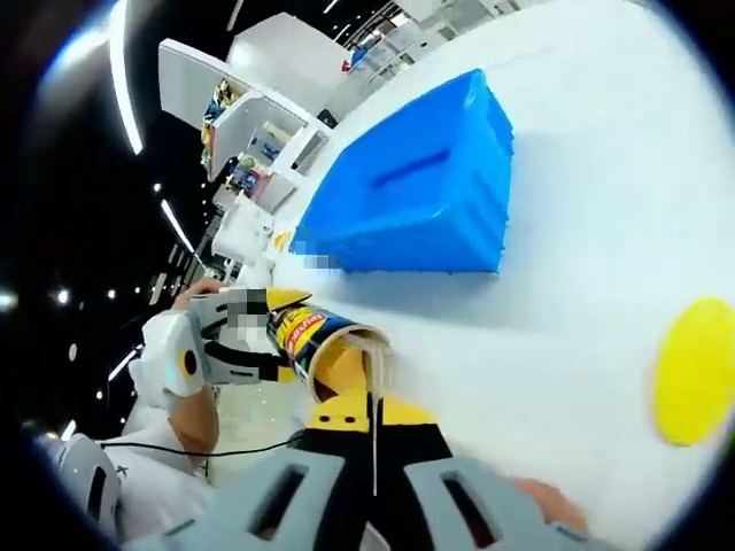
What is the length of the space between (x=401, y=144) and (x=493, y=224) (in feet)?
0.585

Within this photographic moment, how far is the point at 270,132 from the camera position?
0.982m

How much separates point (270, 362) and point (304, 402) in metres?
0.069

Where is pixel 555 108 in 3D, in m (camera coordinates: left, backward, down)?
(-0.172, -0.146, -0.165)

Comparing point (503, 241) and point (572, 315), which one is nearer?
point (572, 315)

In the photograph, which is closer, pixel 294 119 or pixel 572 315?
pixel 572 315

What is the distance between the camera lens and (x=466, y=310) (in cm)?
15.4

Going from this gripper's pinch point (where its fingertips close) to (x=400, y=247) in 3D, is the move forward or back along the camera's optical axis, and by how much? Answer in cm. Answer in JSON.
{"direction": "forward", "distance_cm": 2.9}

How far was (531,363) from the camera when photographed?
0.106 m

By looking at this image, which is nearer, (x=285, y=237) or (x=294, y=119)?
(x=285, y=237)

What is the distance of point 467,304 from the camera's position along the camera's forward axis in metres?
0.155

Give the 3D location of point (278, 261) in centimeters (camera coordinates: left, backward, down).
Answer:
(28.3, -63.2, -4.2)

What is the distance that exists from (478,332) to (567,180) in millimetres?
127

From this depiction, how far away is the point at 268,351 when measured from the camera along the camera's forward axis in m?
0.406

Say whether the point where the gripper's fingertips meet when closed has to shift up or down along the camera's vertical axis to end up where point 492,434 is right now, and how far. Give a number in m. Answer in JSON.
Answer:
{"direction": "down", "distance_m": 0.032}

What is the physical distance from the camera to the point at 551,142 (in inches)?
5.60

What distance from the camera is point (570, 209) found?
0.118 meters

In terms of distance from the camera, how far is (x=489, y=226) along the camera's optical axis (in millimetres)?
133

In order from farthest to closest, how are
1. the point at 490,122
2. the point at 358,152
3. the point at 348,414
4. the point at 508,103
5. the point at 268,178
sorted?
the point at 268,178 > the point at 358,152 > the point at 508,103 > the point at 490,122 > the point at 348,414

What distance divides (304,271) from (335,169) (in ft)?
0.642

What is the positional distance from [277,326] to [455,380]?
0.534 ft

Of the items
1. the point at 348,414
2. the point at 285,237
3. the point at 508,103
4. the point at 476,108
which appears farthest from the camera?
the point at 285,237

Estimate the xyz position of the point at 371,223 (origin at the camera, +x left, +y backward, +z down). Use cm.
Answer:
(0.5, -14.2, -3.2)

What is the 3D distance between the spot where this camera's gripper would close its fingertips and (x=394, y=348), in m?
0.060

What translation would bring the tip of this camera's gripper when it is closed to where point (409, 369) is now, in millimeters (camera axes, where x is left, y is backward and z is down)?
(-10, -40, 13)

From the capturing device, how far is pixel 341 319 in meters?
0.165

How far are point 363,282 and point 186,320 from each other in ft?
0.599
